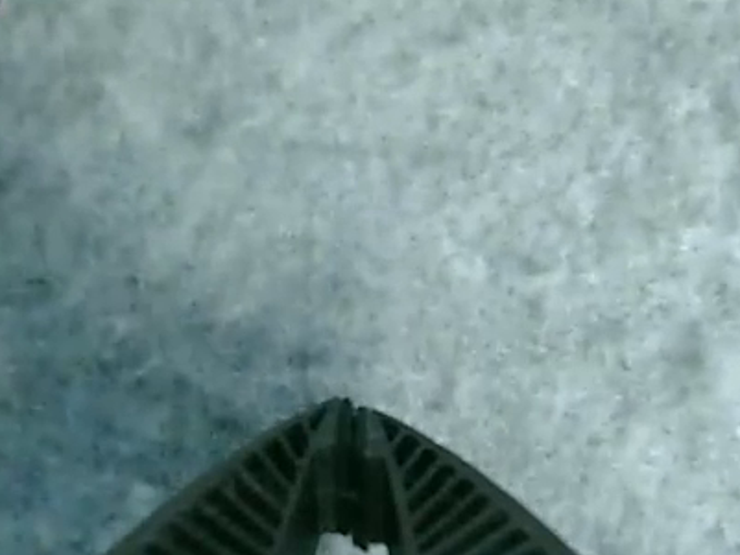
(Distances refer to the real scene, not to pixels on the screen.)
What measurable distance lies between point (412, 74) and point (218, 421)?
0.066 metres

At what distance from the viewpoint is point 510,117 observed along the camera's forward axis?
140 millimetres

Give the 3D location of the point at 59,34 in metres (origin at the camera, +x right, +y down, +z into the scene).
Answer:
(-0.053, -0.042, 0.145)

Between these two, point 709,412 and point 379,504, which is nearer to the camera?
point 379,504

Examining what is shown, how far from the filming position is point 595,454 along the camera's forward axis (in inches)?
5.20

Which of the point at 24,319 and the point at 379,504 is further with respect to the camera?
the point at 24,319

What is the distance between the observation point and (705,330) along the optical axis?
0.439 ft

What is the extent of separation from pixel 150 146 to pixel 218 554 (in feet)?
0.244

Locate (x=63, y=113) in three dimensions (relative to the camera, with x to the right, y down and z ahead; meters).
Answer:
(-0.052, -0.028, 0.143)

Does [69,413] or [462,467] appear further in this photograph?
[69,413]

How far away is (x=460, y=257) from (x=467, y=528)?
0.052m

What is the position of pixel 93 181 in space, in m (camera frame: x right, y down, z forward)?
(-0.046, -0.016, 0.142)

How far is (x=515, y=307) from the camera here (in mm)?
136

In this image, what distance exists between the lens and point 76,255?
140mm

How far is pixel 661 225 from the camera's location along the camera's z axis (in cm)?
13.6

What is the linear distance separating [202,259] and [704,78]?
9.0 centimetres

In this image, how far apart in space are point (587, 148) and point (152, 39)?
77 mm

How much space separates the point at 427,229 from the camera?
0.138 m

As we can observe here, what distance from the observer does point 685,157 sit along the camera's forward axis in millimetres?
138

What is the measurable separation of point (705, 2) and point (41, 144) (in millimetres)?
116

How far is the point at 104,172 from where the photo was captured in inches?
5.58
